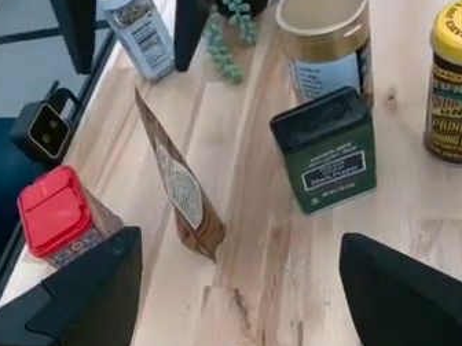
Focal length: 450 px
<question>Starting from the middle of the photo, should the arm slide left or right to touch the green tin at 325,133?</question>
<answer>Right</answer>
<question>Which side edge of the frame is the green tin at 325,133 farthest from: right or left?</question>
<answer>Left</answer>
